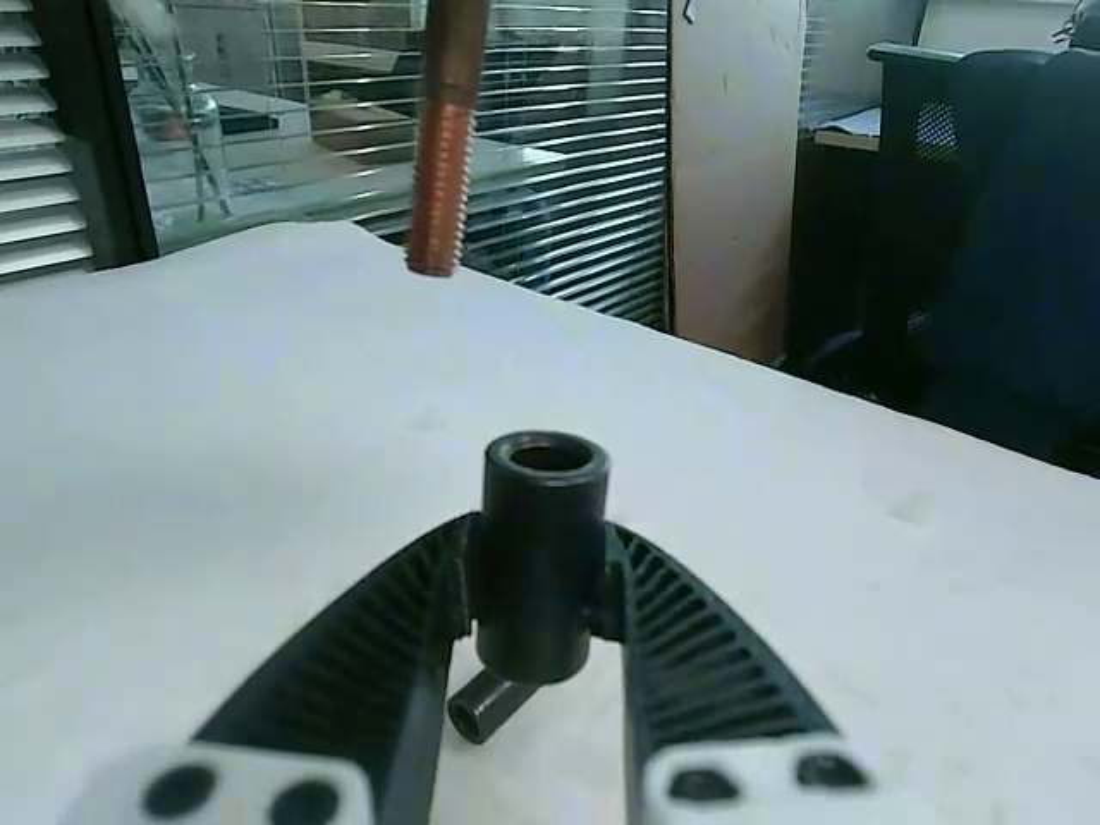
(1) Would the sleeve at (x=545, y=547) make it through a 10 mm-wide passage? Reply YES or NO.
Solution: NO
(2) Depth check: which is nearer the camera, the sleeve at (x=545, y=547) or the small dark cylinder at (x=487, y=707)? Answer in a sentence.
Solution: Between the sleeve at (x=545, y=547) and the small dark cylinder at (x=487, y=707), the lens is nearest to the sleeve.
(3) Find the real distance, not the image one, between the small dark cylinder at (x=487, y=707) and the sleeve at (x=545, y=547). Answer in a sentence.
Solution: The 3D distance between the small dark cylinder at (x=487, y=707) and the sleeve at (x=545, y=547) comes to 6.2 in.
